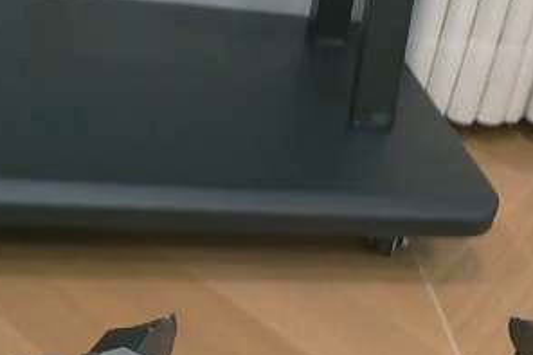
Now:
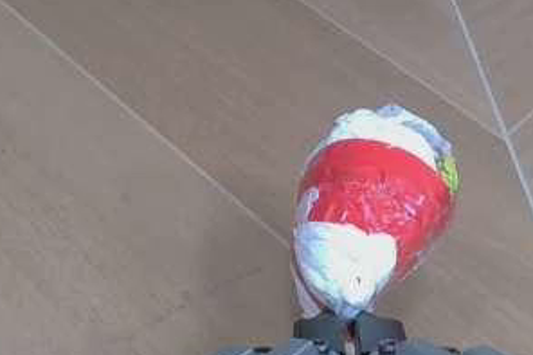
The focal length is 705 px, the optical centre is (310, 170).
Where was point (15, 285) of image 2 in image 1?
out of view
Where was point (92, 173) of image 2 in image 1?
out of view
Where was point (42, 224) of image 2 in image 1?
out of view
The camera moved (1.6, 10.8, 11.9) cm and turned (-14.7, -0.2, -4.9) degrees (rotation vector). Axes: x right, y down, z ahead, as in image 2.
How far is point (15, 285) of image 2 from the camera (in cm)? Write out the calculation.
Same point in image 1: out of view, so can't triangulate
Depth by eye: about 24.3 cm
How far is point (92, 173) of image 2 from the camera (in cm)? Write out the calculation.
Same point in image 1: out of view, so can't triangulate
Depth by eye: about 28.6 cm
